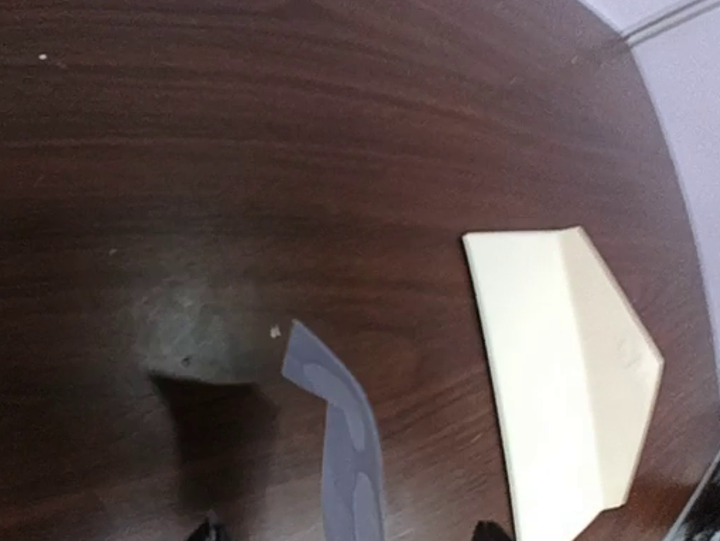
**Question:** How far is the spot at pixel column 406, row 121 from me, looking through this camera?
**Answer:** 268 mm.

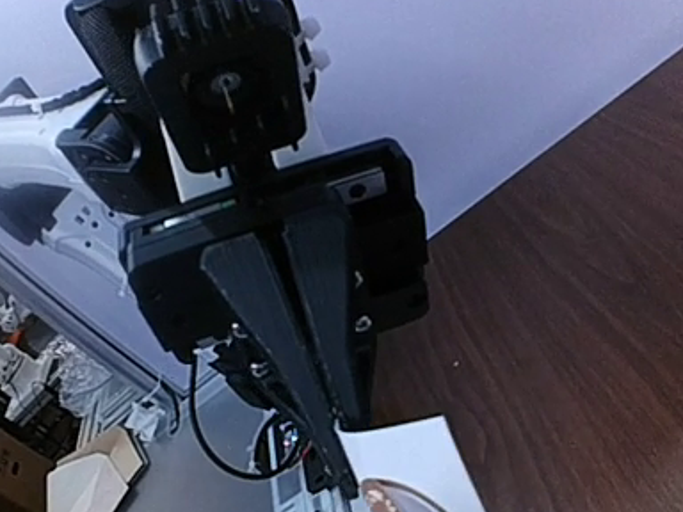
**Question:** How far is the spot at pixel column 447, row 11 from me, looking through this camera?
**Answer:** 637 mm.

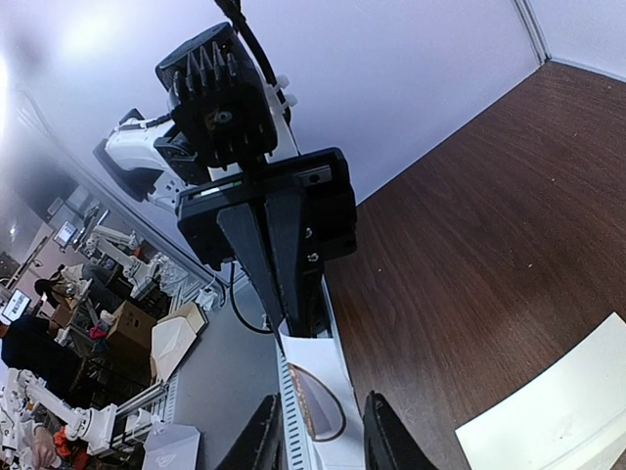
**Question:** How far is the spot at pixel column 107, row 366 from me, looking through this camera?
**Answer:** 2546 mm.

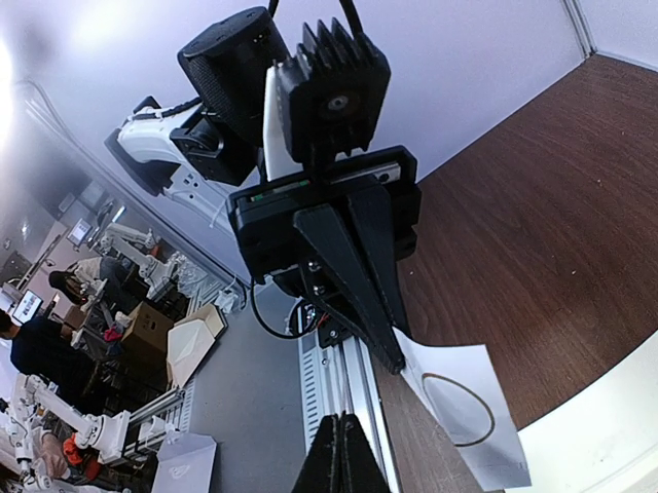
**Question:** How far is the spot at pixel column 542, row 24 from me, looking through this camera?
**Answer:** 540 mm.

